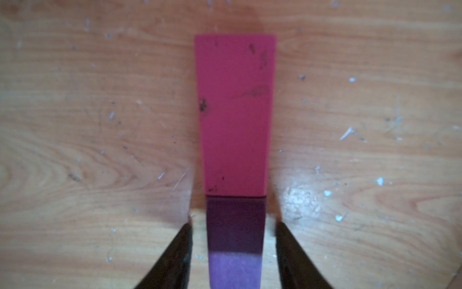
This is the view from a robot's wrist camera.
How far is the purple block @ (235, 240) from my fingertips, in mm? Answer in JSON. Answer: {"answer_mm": 16}
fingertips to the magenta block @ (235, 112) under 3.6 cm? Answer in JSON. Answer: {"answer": false}
